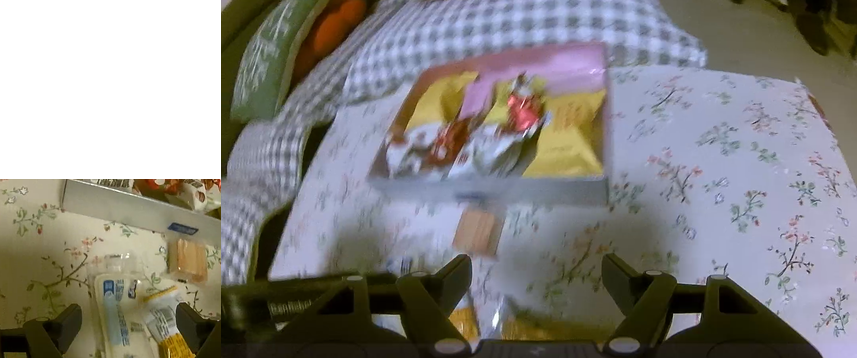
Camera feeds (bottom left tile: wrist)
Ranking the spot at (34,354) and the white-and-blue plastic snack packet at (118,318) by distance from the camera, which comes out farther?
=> The white-and-blue plastic snack packet at (118,318), I'd say.
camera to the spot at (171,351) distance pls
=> Roughly 18.5 centimeters from the viewpoint.
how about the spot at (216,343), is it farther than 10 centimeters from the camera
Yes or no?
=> No
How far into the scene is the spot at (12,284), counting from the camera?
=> Roughly 17.9 centimeters.
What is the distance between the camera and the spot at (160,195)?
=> It's 22.0 centimeters away.
